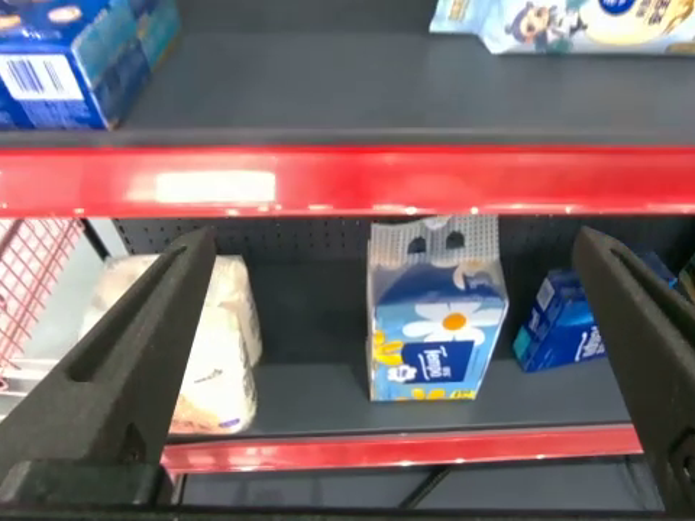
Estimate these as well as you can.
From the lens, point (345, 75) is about 315 millimeters away.
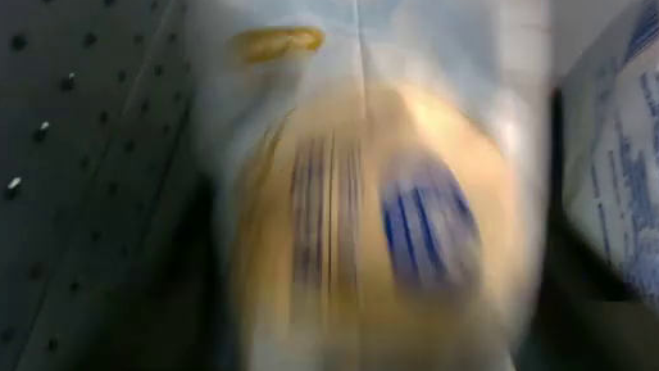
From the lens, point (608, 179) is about 156 millimeters away.
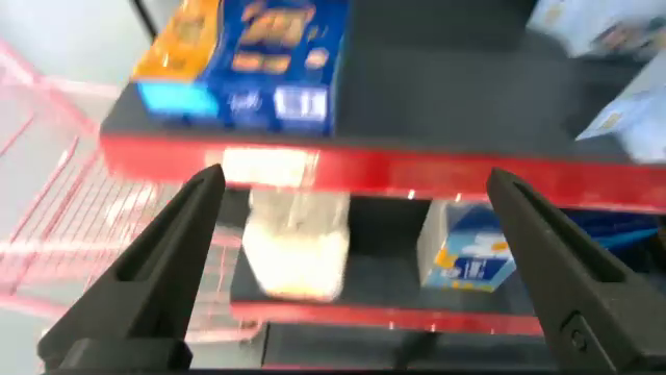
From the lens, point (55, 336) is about 67 millimeters away.
